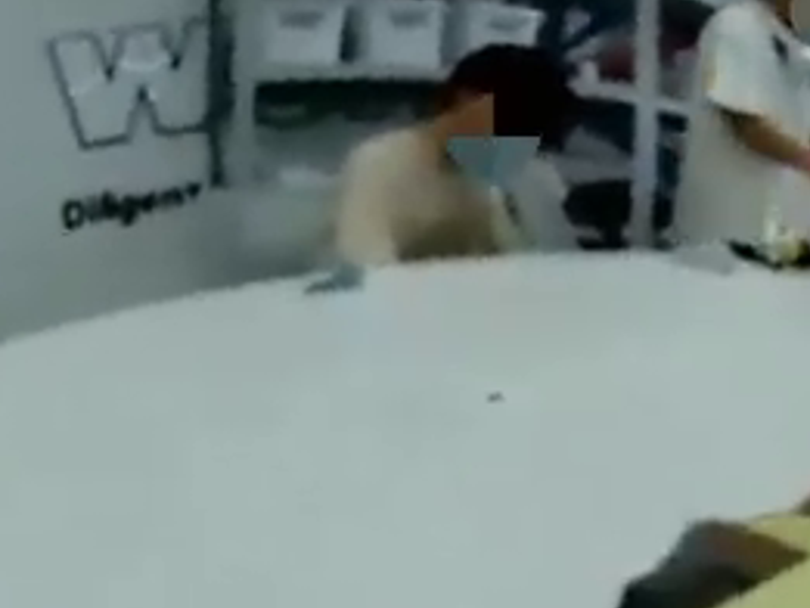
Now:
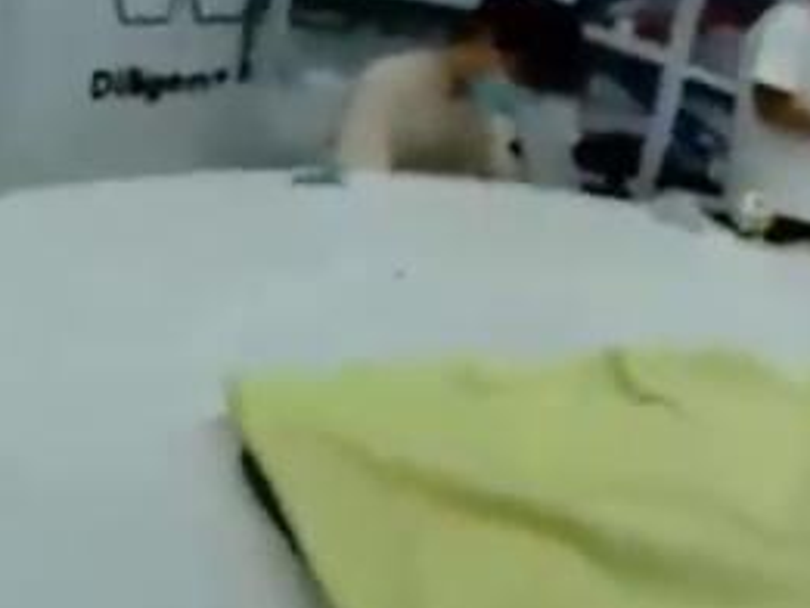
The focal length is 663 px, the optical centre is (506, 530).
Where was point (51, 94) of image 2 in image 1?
[21, 231]
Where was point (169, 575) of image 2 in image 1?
out of view
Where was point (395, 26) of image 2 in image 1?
[359, 109]
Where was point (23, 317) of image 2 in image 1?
[28, 529]
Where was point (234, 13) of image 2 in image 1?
[195, 122]
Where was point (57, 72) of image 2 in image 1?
[24, 207]
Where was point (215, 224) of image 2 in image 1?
[239, 358]
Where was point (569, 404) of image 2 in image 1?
out of view
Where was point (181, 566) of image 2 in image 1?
out of view
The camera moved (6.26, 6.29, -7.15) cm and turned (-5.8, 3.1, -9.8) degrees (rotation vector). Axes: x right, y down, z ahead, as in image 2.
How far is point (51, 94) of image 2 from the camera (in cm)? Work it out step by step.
Same point in image 1: (21, 231)
Lens distortion: too large to triangulate
Depth by eye ≈ 153.2 cm
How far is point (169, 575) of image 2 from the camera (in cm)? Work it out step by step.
Same point in image 1: out of view, so can't triangulate
Depth by eye ≈ 17.0 cm
